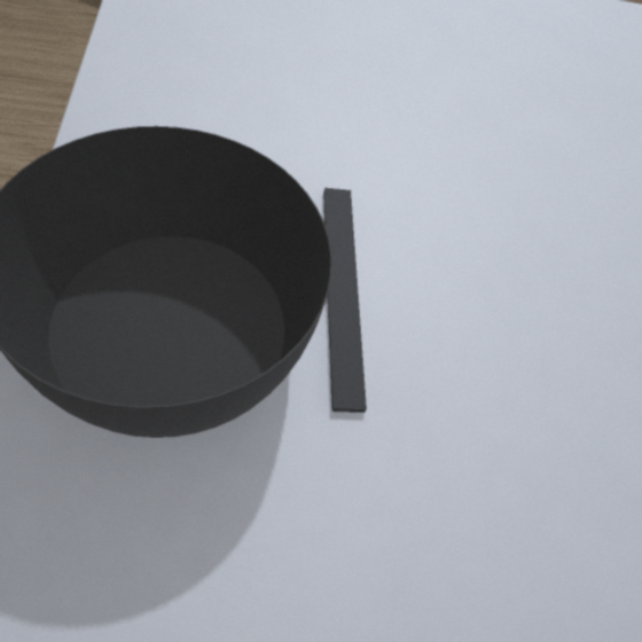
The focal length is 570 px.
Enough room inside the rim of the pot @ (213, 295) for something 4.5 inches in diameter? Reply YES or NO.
YES
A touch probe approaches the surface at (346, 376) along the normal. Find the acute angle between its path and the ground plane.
Approximately 90 degrees
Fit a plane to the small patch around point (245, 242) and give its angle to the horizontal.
Approximately 68 degrees
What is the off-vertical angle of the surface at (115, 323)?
Approximately 90 degrees
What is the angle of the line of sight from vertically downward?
Approximately 32 degrees
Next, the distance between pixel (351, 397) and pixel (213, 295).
Approximately 5.1 inches
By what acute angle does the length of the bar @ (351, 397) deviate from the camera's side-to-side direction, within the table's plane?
Approximately 88 degrees
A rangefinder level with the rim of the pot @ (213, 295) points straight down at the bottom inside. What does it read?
Approximately 3.7 inches
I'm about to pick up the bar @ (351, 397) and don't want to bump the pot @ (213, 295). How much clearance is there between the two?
Approximately 1.1 inches
